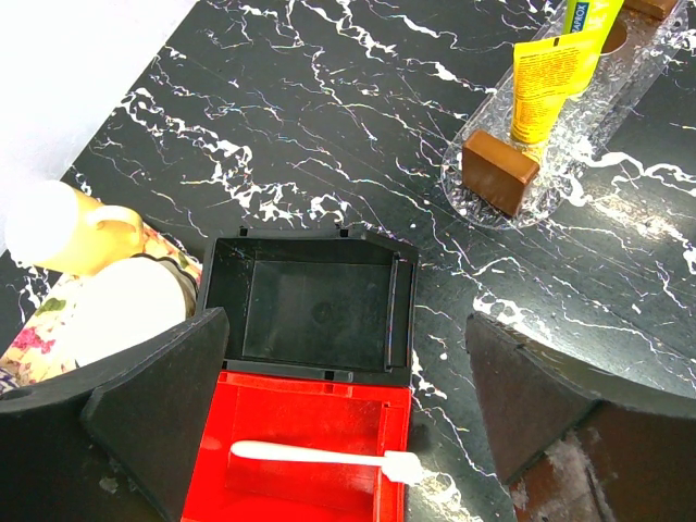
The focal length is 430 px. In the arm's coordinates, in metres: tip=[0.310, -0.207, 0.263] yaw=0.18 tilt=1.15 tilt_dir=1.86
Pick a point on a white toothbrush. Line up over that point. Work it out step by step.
White toothbrush: pixel (402, 467)
Spot straight below the gripper: (408, 356)
Gap right in the image ≈ -0.005 m
Gap up in the image ≈ -0.082 m
Image right, in the arm's axes = (cos(yaw), sin(yaw)) = (cos(0.18), sin(0.18)) = (0.984, 0.179)
Image up, in the arm's axes = (-sin(yaw), cos(yaw)) = (-0.179, 0.984)
Move = gap right · image right + gap up · image up = -0.005 · (0.984, 0.179) + (-0.082) · (-0.179, 0.984) = (0.010, -0.082) m
Target = tip + move = (0.310, -0.207) + (0.010, -0.082) = (0.320, -0.289) m
Distance to move = √(0.010² + (-0.082)²) = 0.083 m
Lined up before moving (within 0.02 m)? 0.083 ≥ 0.02, so no
